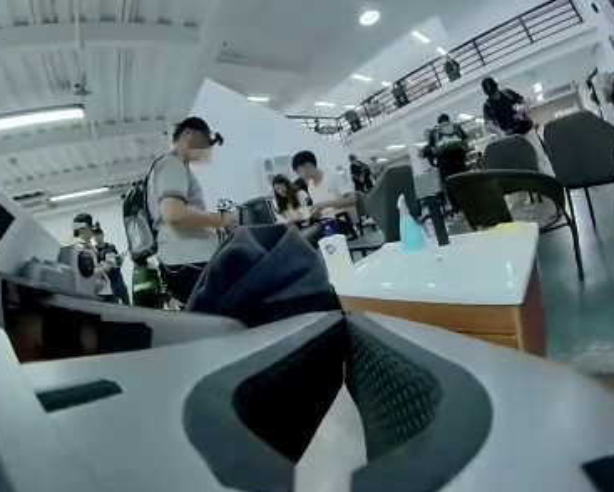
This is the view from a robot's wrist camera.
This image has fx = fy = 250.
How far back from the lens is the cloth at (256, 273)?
13.2 cm or so.
